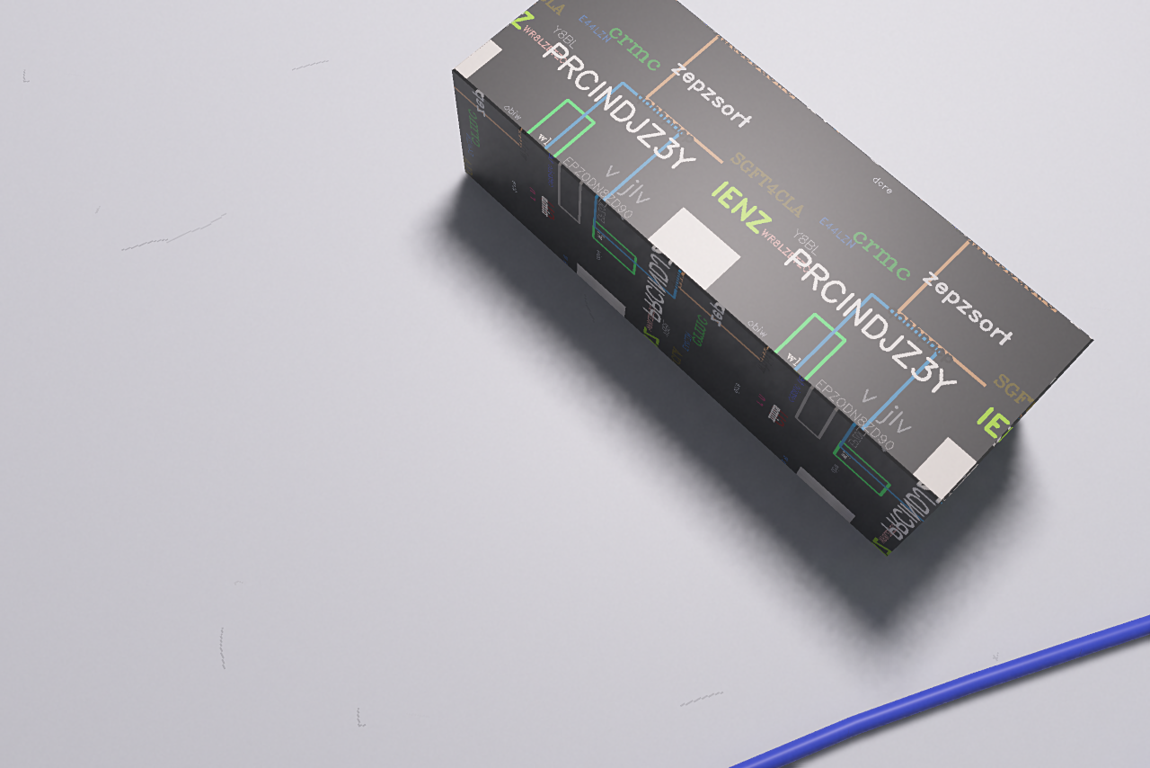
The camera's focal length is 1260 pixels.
> Range to the box seen at (760, 252)?
The box seen at (760, 252) lies at roughly 0.386 meters from the camera.
> Camera distance of pixel (999, 256)?
Pixel (999, 256) sits 0.460 meters from the camera.
> Between the box seen at (760, 252) and pixel (999, 256), how far is it?
The direct distance between pixel (999, 256) and the box seen at (760, 252) works out to 0.123 meters.
> please estimate depth for pixel (677, 730)
The picture puts pixel (677, 730) at a depth of 0.398 meters.
